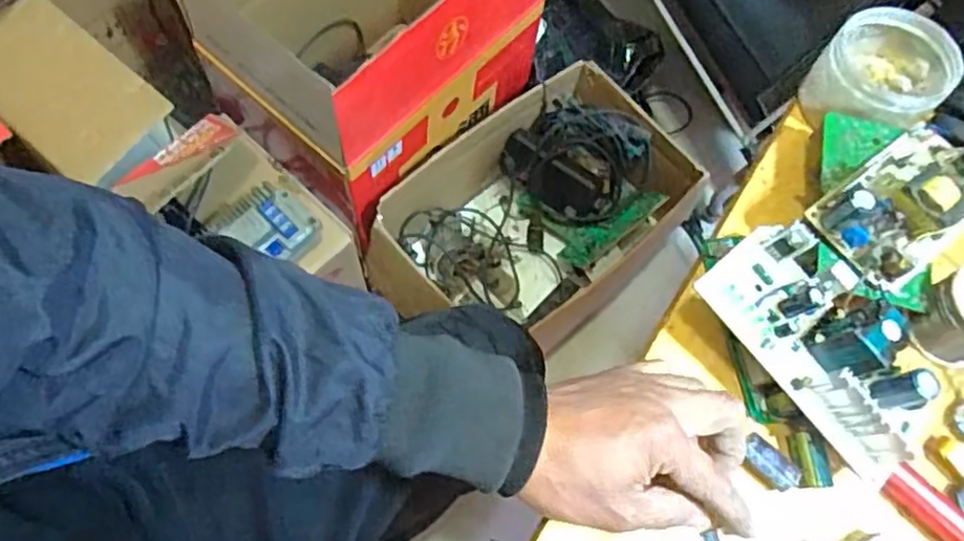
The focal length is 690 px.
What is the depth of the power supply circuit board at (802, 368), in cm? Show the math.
Edge pixels: (734, 244), (915, 450)
True size ≈ 15.9 cm
Apparent size = √((915 - 734)² + (450 - 244)²) = 274 px
Depth = focal length × true size / apparent size = 690 × 15.9 / 274 = 40.0 cm
